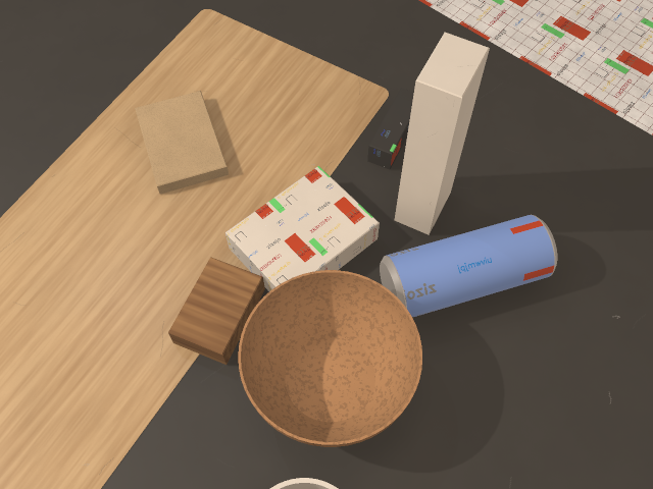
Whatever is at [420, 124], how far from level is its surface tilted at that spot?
90°.
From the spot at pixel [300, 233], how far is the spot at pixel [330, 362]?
11 centimeters.
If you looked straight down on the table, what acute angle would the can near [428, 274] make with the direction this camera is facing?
73°.
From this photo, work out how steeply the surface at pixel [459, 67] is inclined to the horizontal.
0°.
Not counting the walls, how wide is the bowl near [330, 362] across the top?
13 centimeters.
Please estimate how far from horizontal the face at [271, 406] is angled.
58°.
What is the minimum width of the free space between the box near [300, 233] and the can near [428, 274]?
3 centimeters.
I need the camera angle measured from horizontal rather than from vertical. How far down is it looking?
61°.
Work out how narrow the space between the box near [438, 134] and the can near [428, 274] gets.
2 centimeters.
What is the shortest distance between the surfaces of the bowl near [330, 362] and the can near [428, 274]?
1 centimeter.
